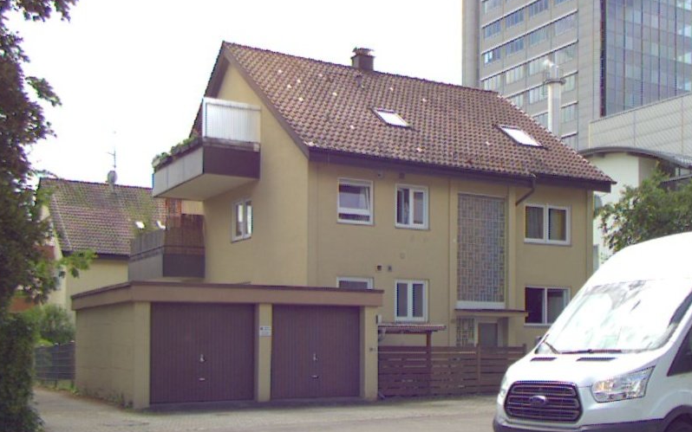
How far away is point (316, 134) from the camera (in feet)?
80.3

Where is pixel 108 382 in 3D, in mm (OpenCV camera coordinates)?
(-5417, 3640, 19247)

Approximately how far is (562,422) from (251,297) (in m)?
11.2

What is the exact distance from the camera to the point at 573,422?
862 cm

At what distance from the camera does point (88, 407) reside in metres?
17.6

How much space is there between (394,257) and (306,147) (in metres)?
4.28

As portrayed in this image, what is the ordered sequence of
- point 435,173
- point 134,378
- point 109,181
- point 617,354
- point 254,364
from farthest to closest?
point 109,181
point 435,173
point 254,364
point 134,378
point 617,354

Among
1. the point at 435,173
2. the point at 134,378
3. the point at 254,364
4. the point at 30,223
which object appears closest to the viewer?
the point at 30,223

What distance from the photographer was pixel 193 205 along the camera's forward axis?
32.0 meters

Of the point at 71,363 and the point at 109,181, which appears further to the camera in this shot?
the point at 109,181

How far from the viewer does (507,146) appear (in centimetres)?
2877

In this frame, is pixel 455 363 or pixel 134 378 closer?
pixel 134 378

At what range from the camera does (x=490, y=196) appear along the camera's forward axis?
2744cm

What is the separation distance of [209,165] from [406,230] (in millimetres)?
6295

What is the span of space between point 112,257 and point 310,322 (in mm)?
29922

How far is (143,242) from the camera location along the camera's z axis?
32.3m

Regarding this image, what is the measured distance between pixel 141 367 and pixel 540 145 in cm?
1742

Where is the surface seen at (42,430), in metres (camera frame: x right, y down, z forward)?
(-4.67, 3.17, 12.94)

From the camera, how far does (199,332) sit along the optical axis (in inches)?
741

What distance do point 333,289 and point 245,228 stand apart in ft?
25.8

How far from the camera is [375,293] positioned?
67.8 feet

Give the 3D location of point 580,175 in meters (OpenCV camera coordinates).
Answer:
(7.75, -1.29, 28.48)

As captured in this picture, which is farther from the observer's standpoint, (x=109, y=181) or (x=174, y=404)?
(x=109, y=181)
